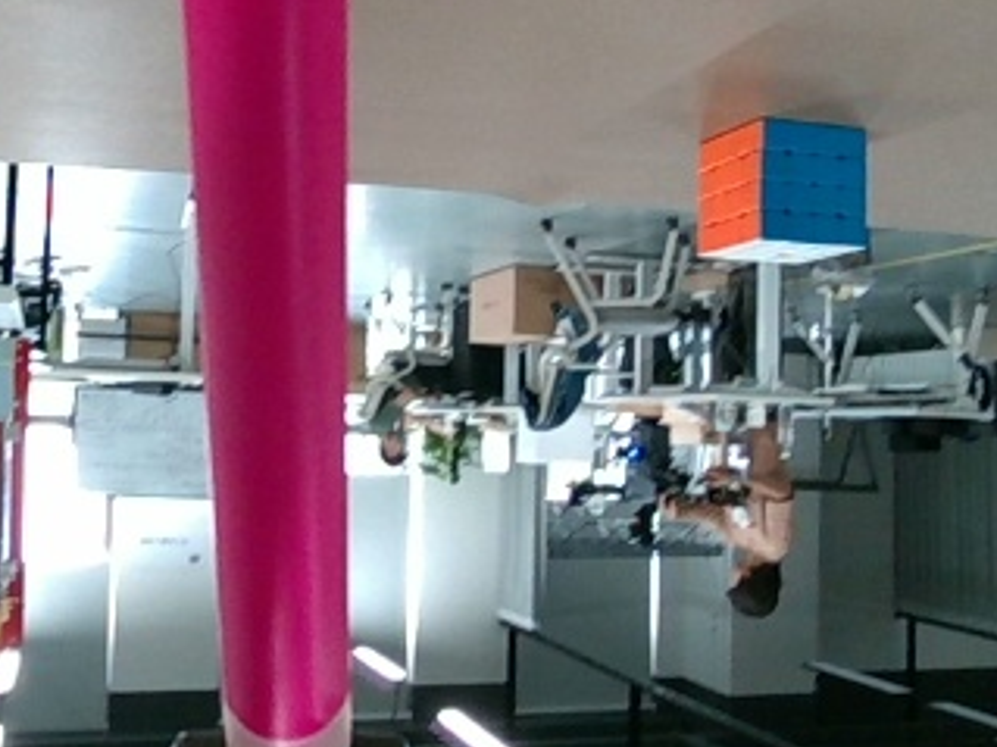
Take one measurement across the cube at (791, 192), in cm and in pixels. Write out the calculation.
Real span ≈ 7.9 cm
Opposite edges: (698, 192), (867, 192)
Span in pixels = 867 − 698 = 169 px
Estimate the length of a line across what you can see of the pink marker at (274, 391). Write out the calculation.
Real span ≈ 1.4 cm
Opposite edges: (203, 392), (344, 391)
Span in pixels = √((344 − 203)² + (392 − 391)²) = 141 px
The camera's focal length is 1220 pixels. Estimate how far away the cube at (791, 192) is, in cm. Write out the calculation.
Depth = focal length × real span ÷ span in pixels = 1220 × 7.9 ÷ 169 = 57.0 cm
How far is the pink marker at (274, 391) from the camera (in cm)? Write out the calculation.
Depth = focal length × real span ÷ span in pixels = 1220 × 1.4 ÷ 141 = 12.1 cm
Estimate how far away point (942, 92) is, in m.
0.52
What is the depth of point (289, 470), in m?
0.12
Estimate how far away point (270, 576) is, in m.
0.13
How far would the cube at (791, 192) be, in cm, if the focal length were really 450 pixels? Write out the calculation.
Depth = focal length × real span ÷ span in pixels = 450 × 7.9 ÷ 169 = 21.0 cm
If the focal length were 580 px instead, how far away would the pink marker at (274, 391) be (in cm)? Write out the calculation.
Depth = focal length × real span ÷ span in pixels = 580 × 1.4 ÷ 141 = 5.8 cm
